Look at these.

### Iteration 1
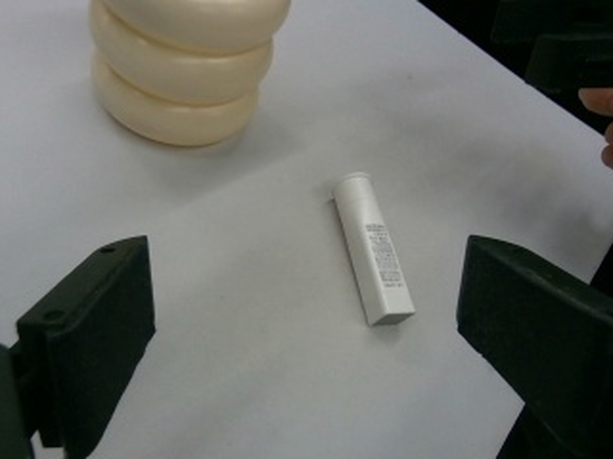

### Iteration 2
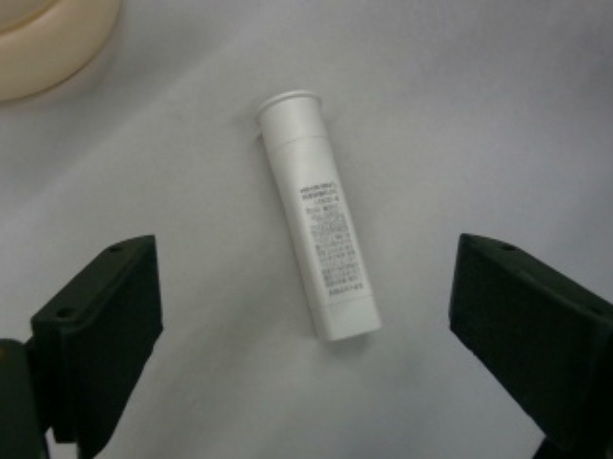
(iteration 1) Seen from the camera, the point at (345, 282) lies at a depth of 24 cm.
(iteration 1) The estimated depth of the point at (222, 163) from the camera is 26 cm.

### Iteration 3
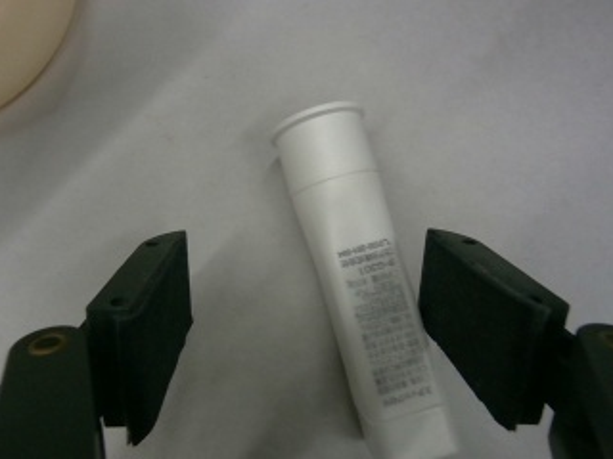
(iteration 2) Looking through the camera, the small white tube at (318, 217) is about 15 cm away.
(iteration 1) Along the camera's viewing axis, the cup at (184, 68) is 20 cm out.
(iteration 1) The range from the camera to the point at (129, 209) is 22 cm.
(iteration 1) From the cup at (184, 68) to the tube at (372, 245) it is 14 cm.
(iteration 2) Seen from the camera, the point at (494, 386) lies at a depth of 17 cm.
